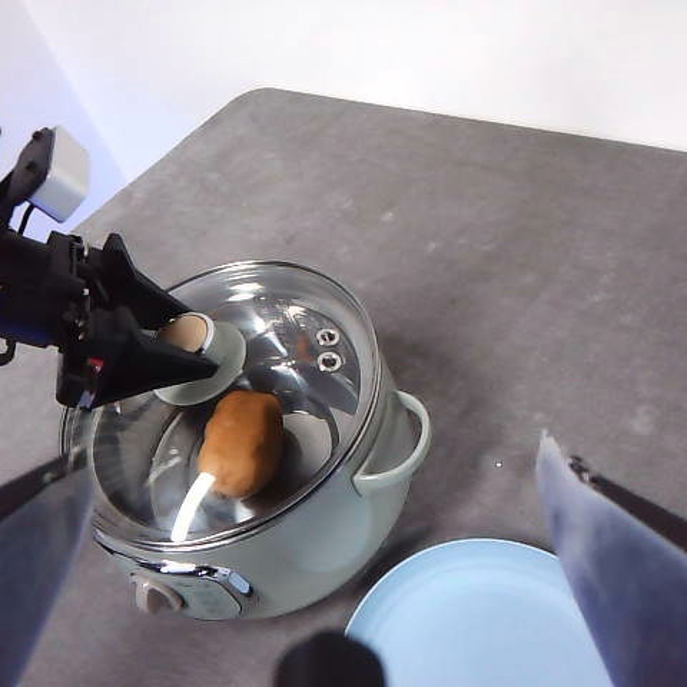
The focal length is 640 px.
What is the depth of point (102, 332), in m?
0.361
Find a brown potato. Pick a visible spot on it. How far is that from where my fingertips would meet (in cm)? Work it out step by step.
Where the fingertips would meet: pixel (320, 466), depth: about 13.4 cm
Brown potato: pixel (239, 441), depth: about 47.2 cm
Ahead = object depth - fingertip depth = 47.2 - 13.4 = 33.8 cm
Right of the fingertips: about -5.9 cm
Down from the fingertips: about 4.7 cm
Straight-line distance = sqrt(ahead^2 + right^2 + down^2) = sqrt(33.8^2 + (-5.9)^2 + 4.7^2) = 34.6 cm
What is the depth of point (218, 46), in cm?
107.0
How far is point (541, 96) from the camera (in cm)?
75.5
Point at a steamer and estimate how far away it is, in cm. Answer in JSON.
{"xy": [281, 566], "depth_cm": 41.5}
